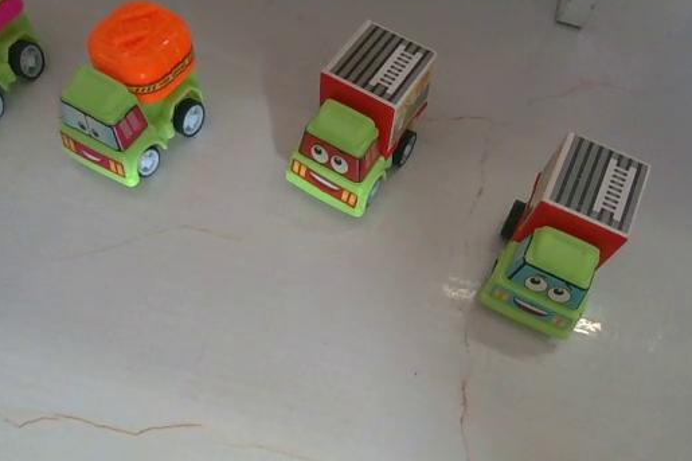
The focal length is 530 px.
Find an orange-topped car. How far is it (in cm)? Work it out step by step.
Location: (137, 96)
Edge pixels: (100, 172), (178, 16)
Span in pixels = √((178 - 100)² + (172 - 16)²) = 174 px
Actual span ≈ 5.5 cm
Distance = focal length · actual span / span in pixels = 530 · 5.5 / 174 = 16.8 cm
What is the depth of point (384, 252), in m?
0.18
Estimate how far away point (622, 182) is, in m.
0.15
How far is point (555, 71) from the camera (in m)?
0.22
